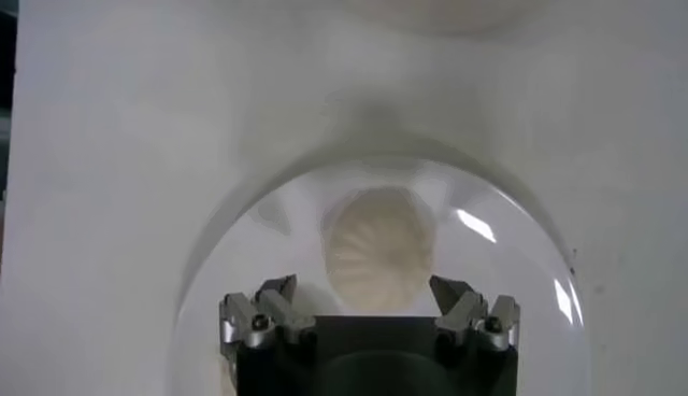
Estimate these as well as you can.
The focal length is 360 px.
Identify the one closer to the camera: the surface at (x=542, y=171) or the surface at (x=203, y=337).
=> surface at (x=203, y=337)
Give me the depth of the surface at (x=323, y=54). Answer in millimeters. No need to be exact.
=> 284
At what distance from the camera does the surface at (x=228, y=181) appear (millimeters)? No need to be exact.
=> 275
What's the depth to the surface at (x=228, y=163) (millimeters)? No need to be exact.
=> 275
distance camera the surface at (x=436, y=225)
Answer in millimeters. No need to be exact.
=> 280
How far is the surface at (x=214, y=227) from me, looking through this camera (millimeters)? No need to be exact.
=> 273
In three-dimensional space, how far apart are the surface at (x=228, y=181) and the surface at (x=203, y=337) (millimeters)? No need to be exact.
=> 115
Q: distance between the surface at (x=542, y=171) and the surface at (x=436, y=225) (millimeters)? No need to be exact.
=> 109
